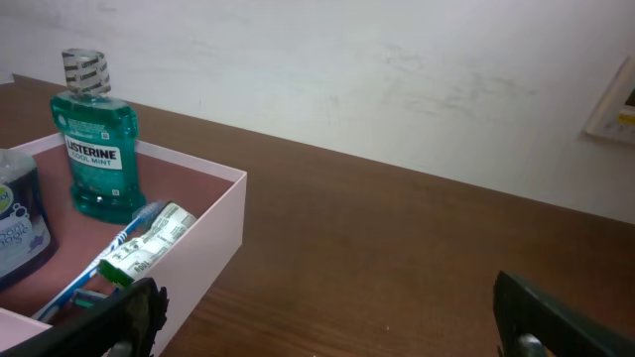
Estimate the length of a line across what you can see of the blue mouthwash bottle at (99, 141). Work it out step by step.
True size ~ 17.5 cm
Edge pixels: (78, 49), (119, 222)
Size in the image = sqrt((119 - 78)**2 + (222 - 49)**2) = 178 px
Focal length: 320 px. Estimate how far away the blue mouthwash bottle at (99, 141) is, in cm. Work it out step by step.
Distance from the camera = focal length * true size / size in the image = 320 * 17.5 / 178 = 31.5 cm
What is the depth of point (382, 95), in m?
0.571
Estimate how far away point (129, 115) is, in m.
0.302
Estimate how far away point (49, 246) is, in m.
0.289
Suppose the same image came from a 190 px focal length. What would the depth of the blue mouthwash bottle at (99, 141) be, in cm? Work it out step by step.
Distance from the camera = focal length * true size / size in the image = 190 * 17.5 / 178 = 18.7 cm
